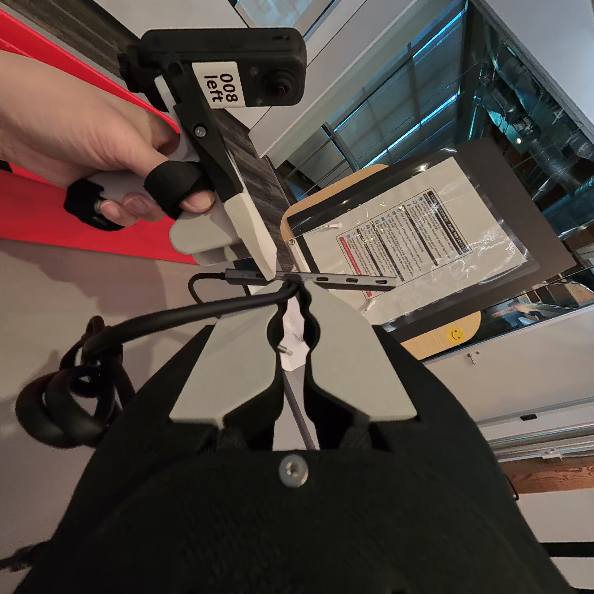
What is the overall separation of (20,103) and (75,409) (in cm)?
17.0

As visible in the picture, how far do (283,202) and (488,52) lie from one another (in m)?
2.930

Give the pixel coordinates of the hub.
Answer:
[321,277]

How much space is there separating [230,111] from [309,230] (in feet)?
11.058

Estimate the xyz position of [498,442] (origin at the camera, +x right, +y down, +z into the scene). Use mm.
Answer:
(2827, 2043, 3491)

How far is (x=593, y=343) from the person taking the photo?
9.184 ft

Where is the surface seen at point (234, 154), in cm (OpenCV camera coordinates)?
(-66.3, -150.3, 262.4)

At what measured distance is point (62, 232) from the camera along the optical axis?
0.261 m

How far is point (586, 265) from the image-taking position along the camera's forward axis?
2806mm

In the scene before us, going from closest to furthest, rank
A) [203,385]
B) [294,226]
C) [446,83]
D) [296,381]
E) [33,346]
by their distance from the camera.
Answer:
[203,385] < [33,346] < [294,226] < [296,381] < [446,83]

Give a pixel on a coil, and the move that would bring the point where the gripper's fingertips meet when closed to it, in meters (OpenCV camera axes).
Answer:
[64, 401], offset (-0.062, 0.035, -0.078)

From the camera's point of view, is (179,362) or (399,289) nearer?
(179,362)

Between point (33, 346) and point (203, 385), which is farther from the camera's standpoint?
point (33, 346)

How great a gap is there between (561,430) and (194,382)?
507.0cm

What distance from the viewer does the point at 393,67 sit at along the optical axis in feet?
11.212

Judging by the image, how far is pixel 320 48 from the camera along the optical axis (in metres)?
2.705

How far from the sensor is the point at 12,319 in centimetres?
22.6

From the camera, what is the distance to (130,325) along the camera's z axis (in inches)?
2.95

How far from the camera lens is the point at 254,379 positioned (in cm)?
7.4
